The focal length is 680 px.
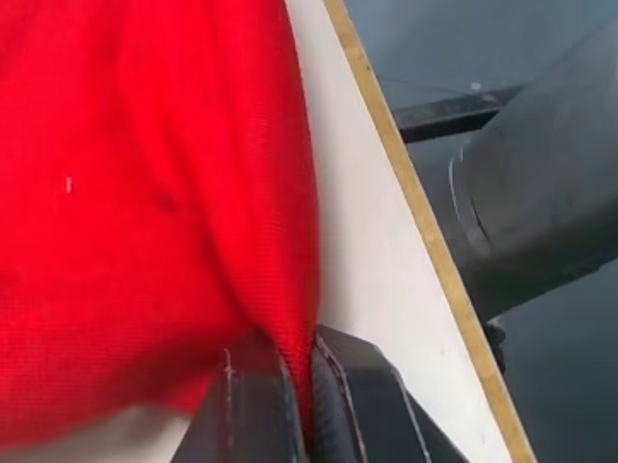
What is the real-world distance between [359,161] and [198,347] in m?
0.048

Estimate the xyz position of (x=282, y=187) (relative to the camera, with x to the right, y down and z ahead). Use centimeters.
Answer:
(-0.4, -0.6, 10.0)

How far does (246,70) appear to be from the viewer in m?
0.110

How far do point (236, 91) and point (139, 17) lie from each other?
0.119ft

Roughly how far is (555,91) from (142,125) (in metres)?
0.255

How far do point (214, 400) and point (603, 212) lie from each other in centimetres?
28.4

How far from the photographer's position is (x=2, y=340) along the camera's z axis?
0.285 feet

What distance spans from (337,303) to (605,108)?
0.239 m

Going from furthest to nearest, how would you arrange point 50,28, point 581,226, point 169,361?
point 581,226 → point 50,28 → point 169,361

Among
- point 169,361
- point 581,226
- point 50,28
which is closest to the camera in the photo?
point 169,361

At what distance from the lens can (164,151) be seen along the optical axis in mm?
117

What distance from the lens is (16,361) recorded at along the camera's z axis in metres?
0.084

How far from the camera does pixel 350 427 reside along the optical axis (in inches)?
2.70

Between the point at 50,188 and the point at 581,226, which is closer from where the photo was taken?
the point at 50,188

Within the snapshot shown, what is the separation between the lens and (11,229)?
0.104 m

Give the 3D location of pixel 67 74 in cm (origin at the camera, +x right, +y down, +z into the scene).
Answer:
(-4.6, -3.0, 12.6)

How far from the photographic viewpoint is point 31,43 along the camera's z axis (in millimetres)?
125

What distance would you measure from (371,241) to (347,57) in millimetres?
39

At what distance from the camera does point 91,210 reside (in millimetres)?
108

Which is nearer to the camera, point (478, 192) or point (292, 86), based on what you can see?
point (292, 86)

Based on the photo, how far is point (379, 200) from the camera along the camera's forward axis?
118mm

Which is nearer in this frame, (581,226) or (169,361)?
(169,361)

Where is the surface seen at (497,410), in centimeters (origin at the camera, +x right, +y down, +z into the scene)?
(2.8, 2.7, 10.3)
